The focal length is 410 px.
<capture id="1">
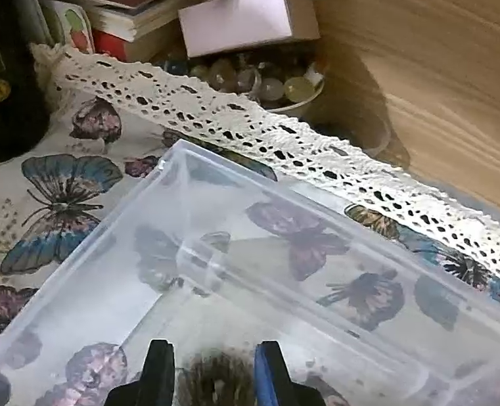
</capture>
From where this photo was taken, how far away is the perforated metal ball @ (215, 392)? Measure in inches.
It's 7 inches away.
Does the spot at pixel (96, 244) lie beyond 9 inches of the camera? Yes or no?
no
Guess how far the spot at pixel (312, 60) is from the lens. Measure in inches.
I'd say 11 inches.
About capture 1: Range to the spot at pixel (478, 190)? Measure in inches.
Roughly 12 inches.
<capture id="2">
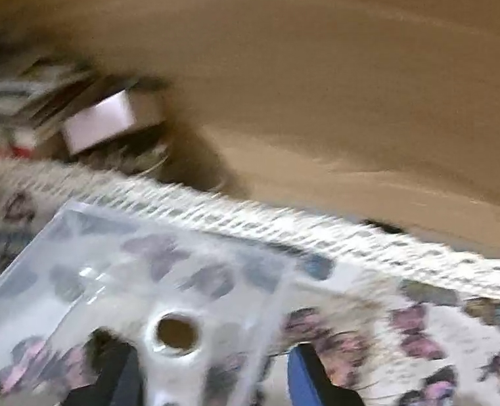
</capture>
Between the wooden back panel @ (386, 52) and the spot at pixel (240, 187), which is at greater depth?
That would be the spot at pixel (240, 187).
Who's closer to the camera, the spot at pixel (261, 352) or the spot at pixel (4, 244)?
Pretty sure it's the spot at pixel (261, 352).
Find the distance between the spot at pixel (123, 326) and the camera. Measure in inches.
Maybe 11 inches.
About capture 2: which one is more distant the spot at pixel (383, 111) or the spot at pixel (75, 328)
I think the spot at pixel (383, 111).
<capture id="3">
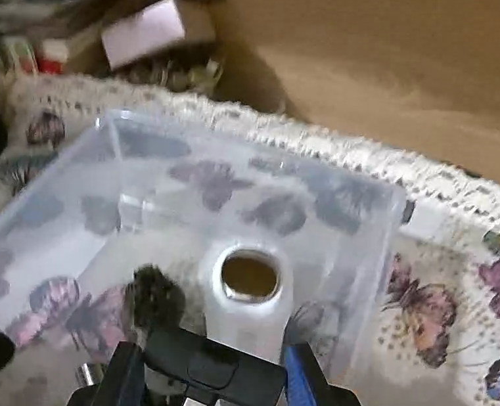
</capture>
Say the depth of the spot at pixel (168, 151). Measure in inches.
The depth is 9 inches.
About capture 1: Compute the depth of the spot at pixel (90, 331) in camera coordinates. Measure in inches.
That's 7 inches.
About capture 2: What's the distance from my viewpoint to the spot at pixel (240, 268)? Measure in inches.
Roughly 12 inches.
